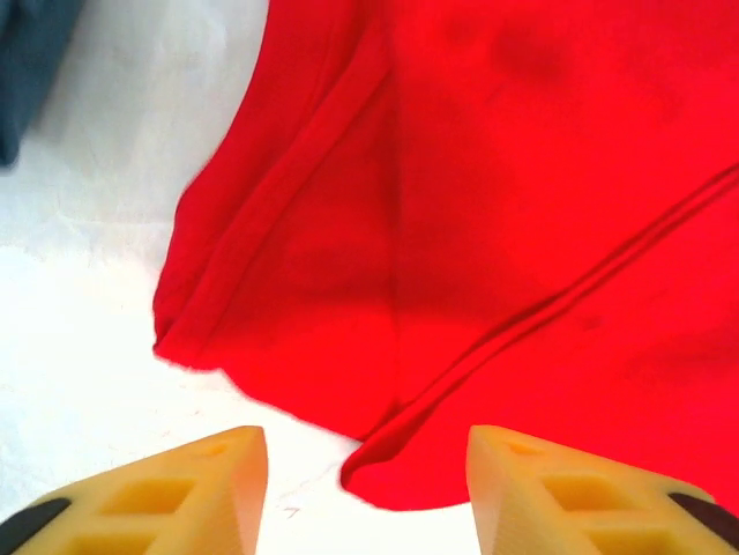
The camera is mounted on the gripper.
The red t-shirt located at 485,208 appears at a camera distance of 133mm.
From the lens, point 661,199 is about 129mm away.
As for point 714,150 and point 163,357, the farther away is point 163,357.
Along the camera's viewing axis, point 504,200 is 132mm out.
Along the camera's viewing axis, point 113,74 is 144mm out.
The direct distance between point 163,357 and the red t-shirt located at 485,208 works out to 113mm.
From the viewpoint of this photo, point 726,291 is 130mm away.
